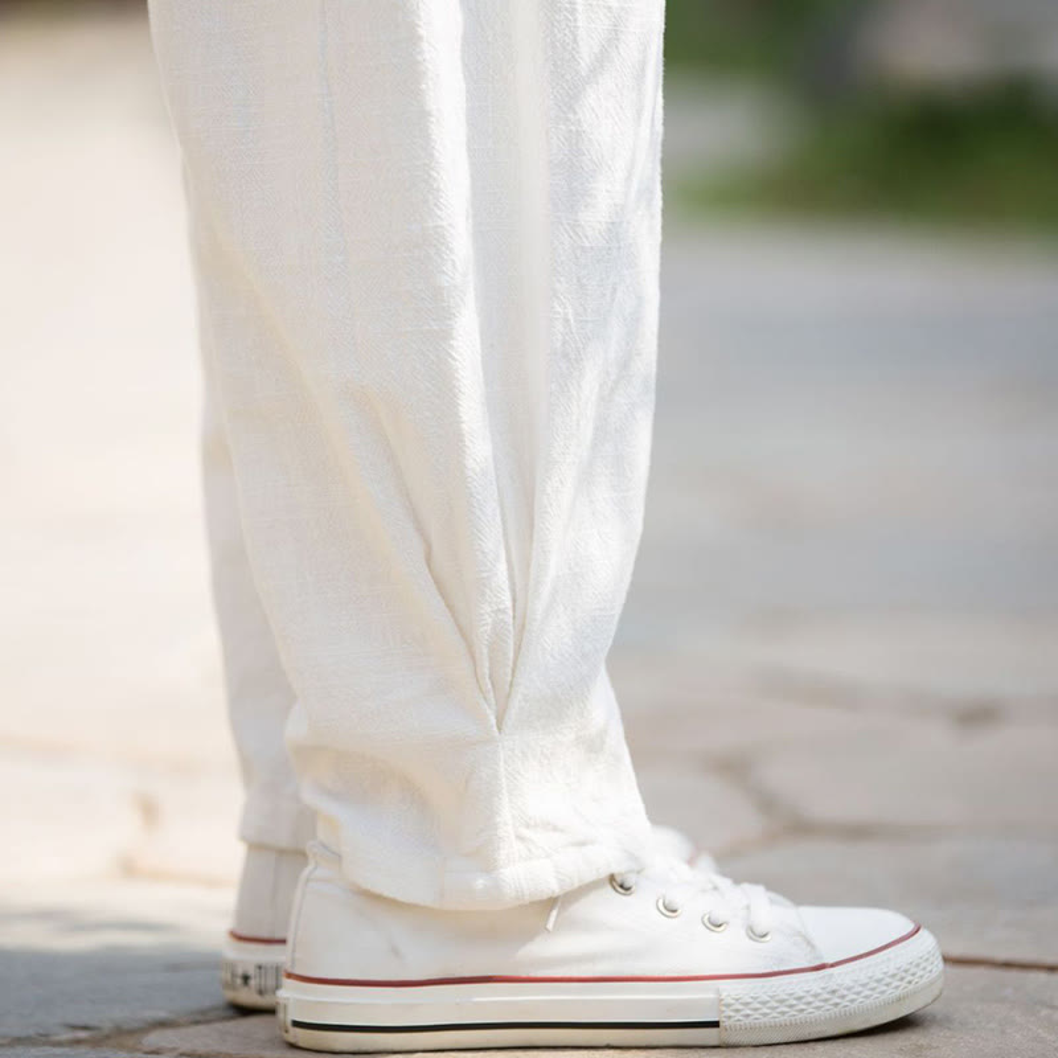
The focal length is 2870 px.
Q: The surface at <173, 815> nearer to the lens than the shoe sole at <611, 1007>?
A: No.
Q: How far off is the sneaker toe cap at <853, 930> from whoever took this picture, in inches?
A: 47.2
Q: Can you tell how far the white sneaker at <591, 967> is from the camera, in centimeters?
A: 116.6
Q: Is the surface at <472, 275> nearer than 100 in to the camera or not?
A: Yes.
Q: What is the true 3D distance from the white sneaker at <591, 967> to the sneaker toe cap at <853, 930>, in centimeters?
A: 11.5
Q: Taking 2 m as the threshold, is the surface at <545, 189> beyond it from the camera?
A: No.
